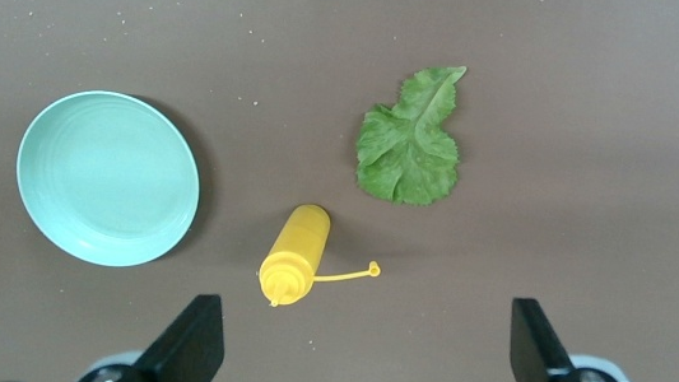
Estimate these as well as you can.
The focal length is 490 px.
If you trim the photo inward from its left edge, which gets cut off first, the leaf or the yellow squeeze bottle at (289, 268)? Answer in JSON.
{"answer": "the yellow squeeze bottle"}
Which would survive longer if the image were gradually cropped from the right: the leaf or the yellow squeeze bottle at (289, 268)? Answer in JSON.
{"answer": "the yellow squeeze bottle"}
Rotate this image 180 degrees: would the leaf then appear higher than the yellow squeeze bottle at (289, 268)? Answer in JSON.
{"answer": "no"}
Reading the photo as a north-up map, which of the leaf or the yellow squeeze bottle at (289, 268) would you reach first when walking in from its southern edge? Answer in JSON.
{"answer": "the yellow squeeze bottle"}
